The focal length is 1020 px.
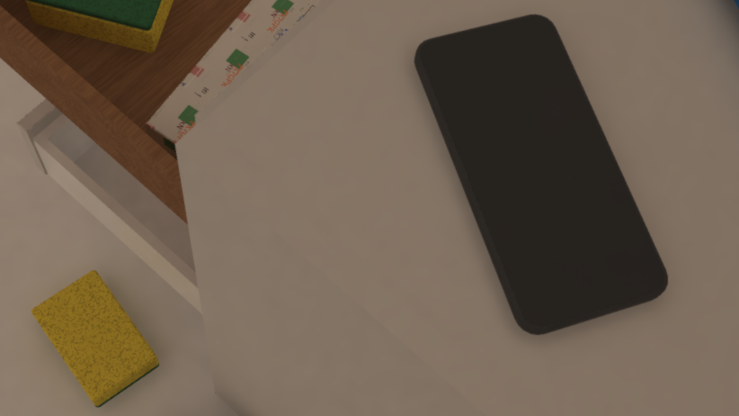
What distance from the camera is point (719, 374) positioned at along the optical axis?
44.1 centimetres

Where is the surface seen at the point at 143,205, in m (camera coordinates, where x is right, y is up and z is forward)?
(-0.192, 0.002, 0.866)

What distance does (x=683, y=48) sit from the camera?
50.3 centimetres

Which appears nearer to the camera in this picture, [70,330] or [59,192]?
[70,330]

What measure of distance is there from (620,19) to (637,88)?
3.9 centimetres

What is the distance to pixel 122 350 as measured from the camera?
90.6 cm

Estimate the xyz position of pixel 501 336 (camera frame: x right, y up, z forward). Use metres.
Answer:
(0.056, -0.055, 0.437)

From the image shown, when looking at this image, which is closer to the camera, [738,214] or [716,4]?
[738,214]

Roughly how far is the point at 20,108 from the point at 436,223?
68.7 centimetres

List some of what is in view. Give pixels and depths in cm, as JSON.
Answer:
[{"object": "sponge", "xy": [95, 338], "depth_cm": 90.8}, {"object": "phone", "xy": [538, 174], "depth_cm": 45.9}]

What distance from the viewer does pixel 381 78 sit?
1.571ft

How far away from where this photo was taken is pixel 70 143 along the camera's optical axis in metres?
0.85

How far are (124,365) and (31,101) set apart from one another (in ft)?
0.98

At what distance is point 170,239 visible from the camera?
85.7 centimetres

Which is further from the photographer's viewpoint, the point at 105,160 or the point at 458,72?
the point at 105,160

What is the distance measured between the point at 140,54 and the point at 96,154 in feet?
0.69

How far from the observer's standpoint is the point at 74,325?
35.83 inches

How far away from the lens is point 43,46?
2.019 ft
